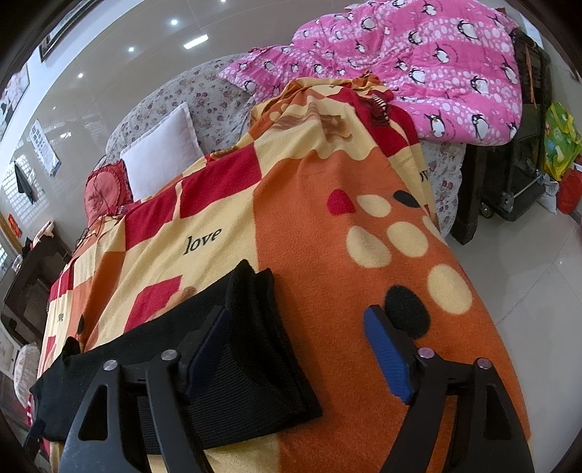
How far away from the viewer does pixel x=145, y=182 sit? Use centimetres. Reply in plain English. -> The distance from the camera to pixel x=145, y=182 is 68.8 centimetres.
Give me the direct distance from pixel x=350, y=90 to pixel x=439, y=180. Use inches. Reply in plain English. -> As the crow flies, pixel x=350, y=90 to pixel x=439, y=180 is 11.6 inches.
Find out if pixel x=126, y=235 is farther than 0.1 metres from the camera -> yes
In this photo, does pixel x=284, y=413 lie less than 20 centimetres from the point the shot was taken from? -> yes
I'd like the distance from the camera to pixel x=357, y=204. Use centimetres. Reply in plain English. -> Pixel x=357, y=204 lies at roughly 17.8 centimetres from the camera.
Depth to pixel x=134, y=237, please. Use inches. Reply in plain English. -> The estimated depth of pixel x=134, y=237 from the camera is 11.1 inches.
